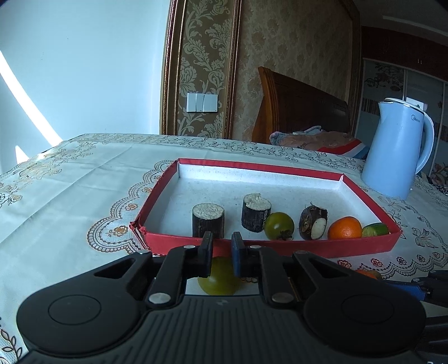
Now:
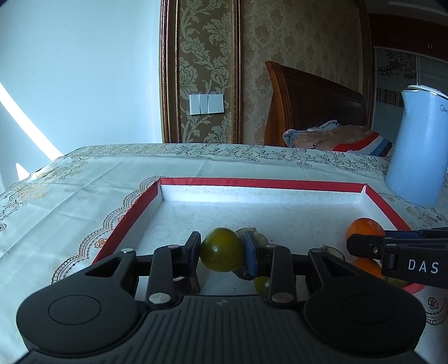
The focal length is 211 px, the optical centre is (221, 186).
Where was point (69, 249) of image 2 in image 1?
[100, 212]
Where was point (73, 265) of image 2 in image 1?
[107, 224]
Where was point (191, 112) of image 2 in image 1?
[187, 110]
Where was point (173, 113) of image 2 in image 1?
[171, 109]
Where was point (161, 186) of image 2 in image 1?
[180, 165]
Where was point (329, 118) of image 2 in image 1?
[314, 123]
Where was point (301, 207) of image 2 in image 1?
[291, 188]
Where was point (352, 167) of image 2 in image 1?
[333, 164]
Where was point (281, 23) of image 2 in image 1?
[276, 31]
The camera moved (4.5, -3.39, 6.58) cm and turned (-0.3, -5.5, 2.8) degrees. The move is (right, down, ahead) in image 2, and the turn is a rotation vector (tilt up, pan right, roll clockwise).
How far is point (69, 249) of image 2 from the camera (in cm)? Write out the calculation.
Match in image 1: (100, 212)
Lens distortion: too large to triangulate
Estimated depth: about 19.1 cm
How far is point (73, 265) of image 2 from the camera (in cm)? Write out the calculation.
Match in image 1: (107, 224)
Lens distortion: too large to triangulate
Estimated depth: about 17.1 cm
